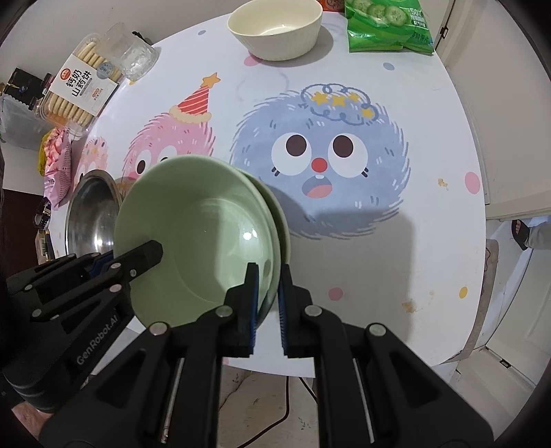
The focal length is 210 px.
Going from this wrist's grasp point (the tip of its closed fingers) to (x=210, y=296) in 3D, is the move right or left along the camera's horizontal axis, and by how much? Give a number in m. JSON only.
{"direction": "left", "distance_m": 0.046}

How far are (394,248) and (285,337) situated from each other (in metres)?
0.149

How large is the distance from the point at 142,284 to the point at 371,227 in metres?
0.197

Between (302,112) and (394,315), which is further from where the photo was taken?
(302,112)

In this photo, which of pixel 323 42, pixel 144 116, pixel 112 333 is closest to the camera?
pixel 112 333

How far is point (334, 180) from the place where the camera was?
0.613 feet

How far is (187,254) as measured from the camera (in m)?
0.162

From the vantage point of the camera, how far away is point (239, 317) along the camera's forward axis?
76 mm

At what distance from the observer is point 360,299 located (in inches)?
6.75

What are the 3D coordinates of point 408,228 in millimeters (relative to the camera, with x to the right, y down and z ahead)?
(132, 11, 165)

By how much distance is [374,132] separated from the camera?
17.9cm

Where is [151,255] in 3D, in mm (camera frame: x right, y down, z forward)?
(-84, 28, 137)

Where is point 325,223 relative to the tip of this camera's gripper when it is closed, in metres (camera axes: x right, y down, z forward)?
(0.052, -0.030, 0.057)

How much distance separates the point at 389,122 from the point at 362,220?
108mm

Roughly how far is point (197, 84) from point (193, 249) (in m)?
0.226

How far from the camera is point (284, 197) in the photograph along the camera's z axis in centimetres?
19.8

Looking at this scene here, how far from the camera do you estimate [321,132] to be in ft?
0.634

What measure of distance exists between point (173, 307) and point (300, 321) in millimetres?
116

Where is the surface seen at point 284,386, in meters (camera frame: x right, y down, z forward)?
(0.034, 0.317, 0.300)

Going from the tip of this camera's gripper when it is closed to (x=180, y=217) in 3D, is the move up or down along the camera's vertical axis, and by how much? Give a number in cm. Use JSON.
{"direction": "up", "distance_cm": 3.6}

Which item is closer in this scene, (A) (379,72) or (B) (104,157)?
(A) (379,72)

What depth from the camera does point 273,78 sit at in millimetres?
212

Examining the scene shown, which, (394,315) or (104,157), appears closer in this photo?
(394,315)

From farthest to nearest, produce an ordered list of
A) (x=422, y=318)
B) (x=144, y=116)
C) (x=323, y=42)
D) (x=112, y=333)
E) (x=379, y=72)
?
(x=144, y=116), (x=323, y=42), (x=379, y=72), (x=422, y=318), (x=112, y=333)

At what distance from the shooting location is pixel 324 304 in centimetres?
18.0

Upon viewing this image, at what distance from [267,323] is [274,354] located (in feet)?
0.125

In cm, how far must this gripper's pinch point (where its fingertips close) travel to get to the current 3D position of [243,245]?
3.4
